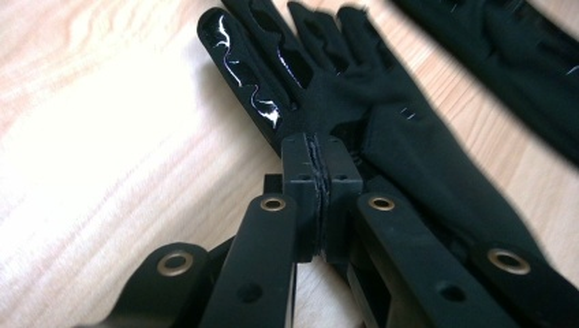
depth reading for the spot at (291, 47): 12.8 centimetres
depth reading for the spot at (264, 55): 12.5 centimetres
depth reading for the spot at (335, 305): 11.2 centimetres
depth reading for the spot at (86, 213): 10.1 centimetres
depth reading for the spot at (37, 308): 9.0 centimetres
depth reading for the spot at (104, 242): 10.0 centimetres
